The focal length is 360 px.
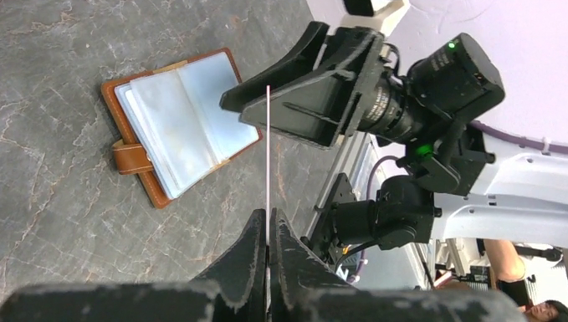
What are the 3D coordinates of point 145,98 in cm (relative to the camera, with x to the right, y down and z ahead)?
(-10.8, -4.9, 27.8)

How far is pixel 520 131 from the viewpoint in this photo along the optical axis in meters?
0.683

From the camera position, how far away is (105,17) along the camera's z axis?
0.918 ft

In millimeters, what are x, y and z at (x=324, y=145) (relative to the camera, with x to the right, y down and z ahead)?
(33, -12, 301)

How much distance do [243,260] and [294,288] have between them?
0.023 meters

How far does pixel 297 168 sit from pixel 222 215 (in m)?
0.171

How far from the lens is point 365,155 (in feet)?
2.400

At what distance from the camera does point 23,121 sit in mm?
214

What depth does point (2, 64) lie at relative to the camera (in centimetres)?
21.1

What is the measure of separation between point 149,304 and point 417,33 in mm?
710

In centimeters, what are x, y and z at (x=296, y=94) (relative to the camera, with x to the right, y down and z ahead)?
(0.9, -5.0, 27.8)

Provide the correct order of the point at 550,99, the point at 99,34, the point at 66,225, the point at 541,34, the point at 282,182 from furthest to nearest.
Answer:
1. the point at 550,99
2. the point at 541,34
3. the point at 282,182
4. the point at 99,34
5. the point at 66,225

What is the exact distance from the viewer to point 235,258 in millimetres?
91

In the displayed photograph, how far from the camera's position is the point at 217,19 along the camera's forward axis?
405mm

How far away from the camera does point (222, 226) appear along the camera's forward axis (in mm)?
346

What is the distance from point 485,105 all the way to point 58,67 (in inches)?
13.35

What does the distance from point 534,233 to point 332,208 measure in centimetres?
24.6

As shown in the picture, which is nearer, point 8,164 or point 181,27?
point 8,164

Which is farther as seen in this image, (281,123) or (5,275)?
(281,123)

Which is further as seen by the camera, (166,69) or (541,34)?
(541,34)

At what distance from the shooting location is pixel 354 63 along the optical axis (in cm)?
28.3

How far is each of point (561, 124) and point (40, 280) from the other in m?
0.792

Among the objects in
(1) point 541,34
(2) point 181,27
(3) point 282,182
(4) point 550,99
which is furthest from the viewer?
(4) point 550,99
